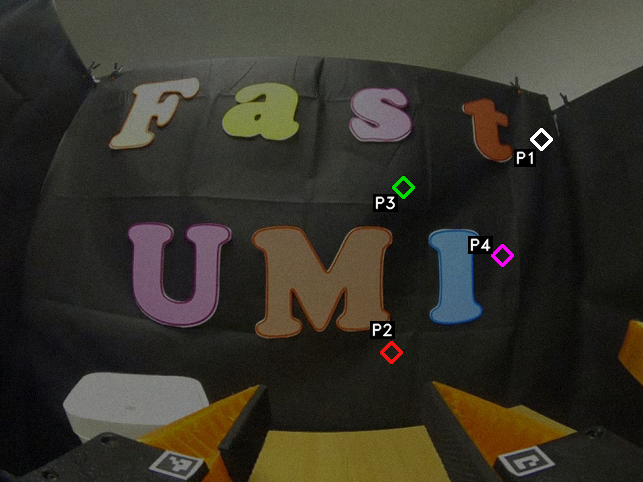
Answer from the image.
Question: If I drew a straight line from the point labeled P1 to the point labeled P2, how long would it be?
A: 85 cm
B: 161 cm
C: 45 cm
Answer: A

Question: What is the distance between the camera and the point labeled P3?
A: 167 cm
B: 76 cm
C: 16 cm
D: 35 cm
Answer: B

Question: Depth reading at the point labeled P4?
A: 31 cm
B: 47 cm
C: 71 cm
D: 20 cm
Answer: C

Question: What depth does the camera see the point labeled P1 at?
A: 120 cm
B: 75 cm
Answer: B

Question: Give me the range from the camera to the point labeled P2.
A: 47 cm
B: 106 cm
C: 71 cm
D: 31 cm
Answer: C

